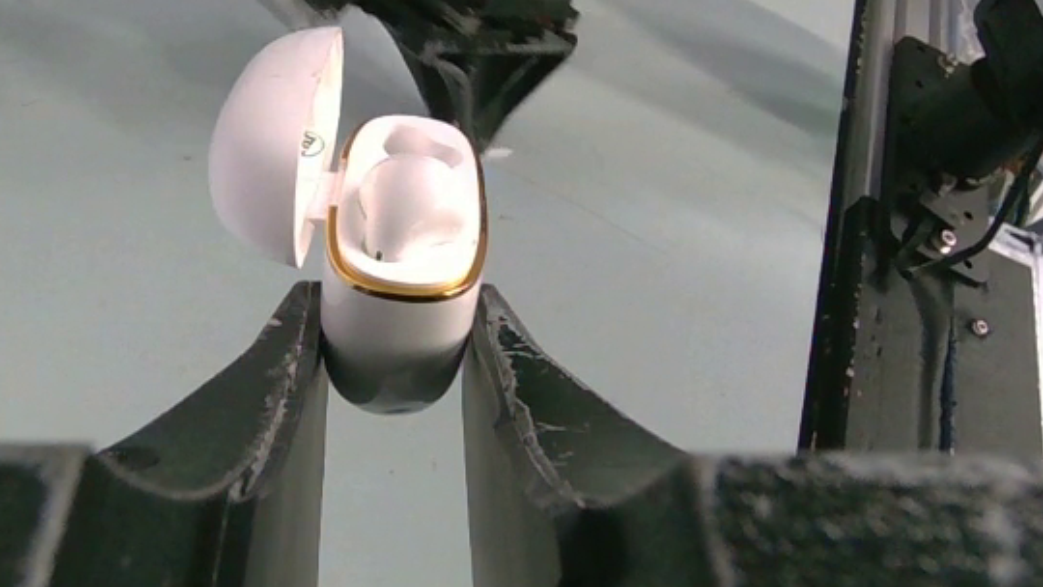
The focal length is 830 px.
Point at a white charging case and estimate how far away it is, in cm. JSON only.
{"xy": [387, 192], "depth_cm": 11.4}
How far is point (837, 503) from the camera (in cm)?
3.3
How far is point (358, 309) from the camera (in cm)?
11.6
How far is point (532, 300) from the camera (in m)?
0.428
